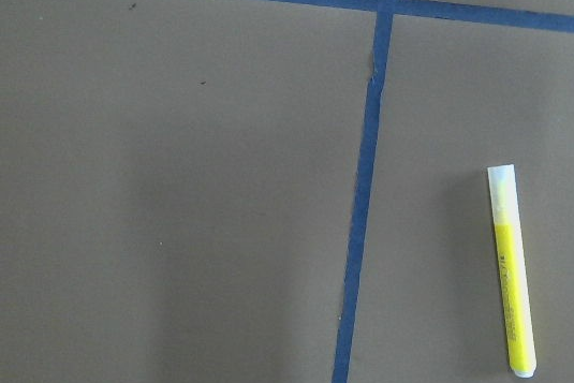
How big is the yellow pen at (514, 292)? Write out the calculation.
Actual size ≈ 13.4 cm
Edges: (500, 167), (524, 376)
Size in the image = √((524 - 500)² + (376 - 167)²) = 210 px
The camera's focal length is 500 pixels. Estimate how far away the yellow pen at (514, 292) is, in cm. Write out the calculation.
Distance = focal length × actual size / size in the image = 500 × 13.4 / 210 = 31.9 cm
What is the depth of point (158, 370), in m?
0.328
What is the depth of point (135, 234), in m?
0.323
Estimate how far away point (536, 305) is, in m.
0.318
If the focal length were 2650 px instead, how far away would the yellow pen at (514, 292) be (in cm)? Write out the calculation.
Distance = focal length × actual size / size in the image = 2650 × 13.4 / 210 = 169.1 cm
